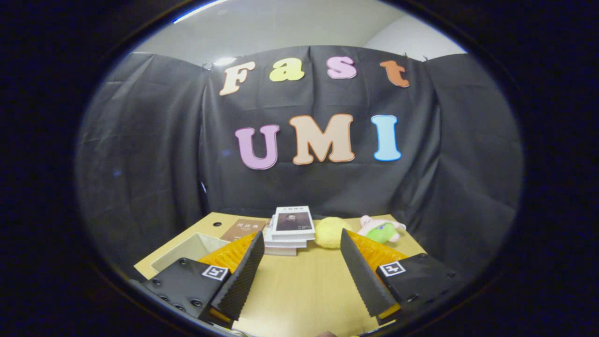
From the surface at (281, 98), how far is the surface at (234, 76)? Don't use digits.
Five hundred thirty-nine millimetres.

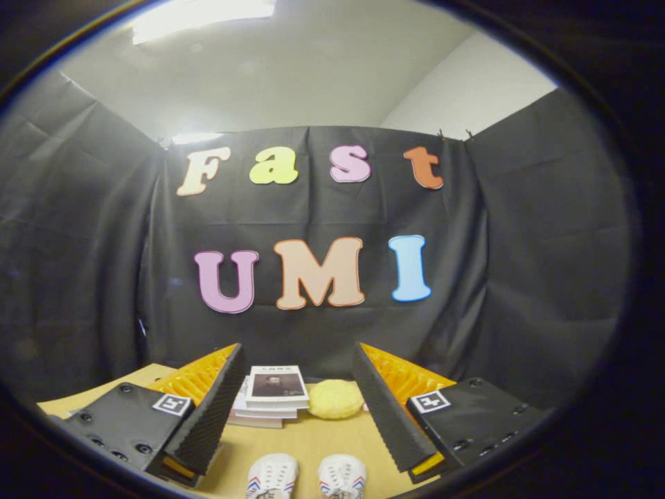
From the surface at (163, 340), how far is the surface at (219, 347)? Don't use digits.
Three hundred twenty-two millimetres.

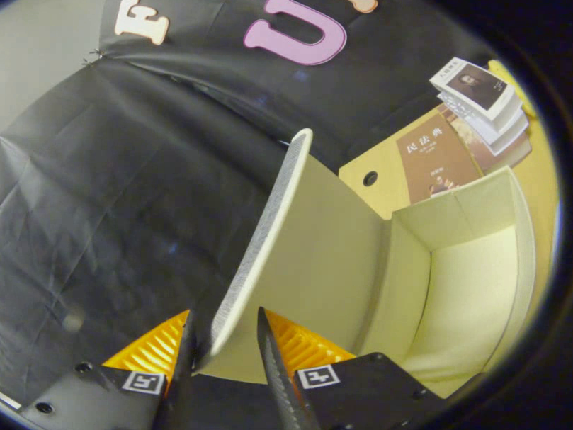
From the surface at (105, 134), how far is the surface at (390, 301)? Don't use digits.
One thousand five millimetres.

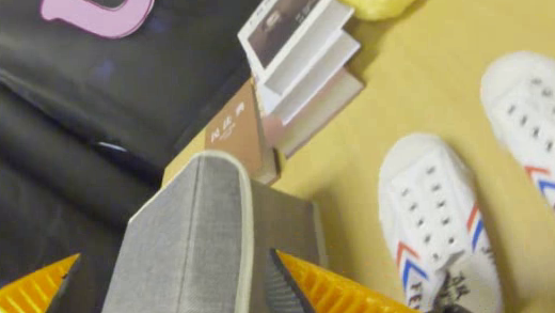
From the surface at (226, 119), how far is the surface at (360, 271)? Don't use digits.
Four hundred ninety millimetres.

